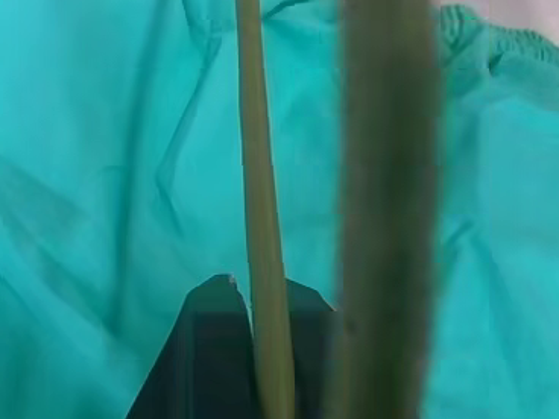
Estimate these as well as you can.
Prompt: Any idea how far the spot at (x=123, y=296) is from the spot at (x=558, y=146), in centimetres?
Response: 12.4 cm

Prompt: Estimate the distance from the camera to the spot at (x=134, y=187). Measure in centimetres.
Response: 16.1 cm

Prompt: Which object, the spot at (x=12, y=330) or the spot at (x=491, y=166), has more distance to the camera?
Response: The spot at (x=491, y=166)

